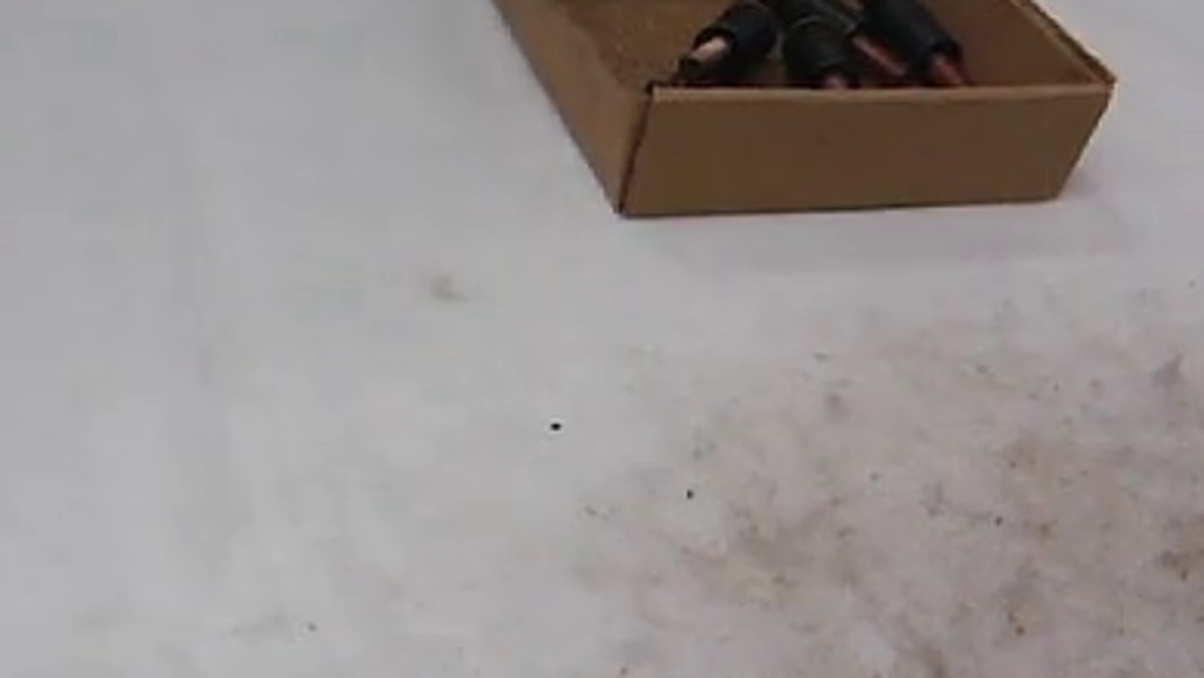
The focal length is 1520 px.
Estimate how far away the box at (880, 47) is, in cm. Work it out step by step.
Real size ≈ 18.0 cm
Opposite edges: (514, 34), (1093, 56)
Size in the image = √((1093 − 514)² + (56 − 34)²) = 579 px
Depth = focal length × real size / size in the image = 1520 × 18.0 / 579 = 47.3 cm
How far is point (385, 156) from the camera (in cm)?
42.5
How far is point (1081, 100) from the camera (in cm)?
45.4
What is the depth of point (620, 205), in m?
0.424
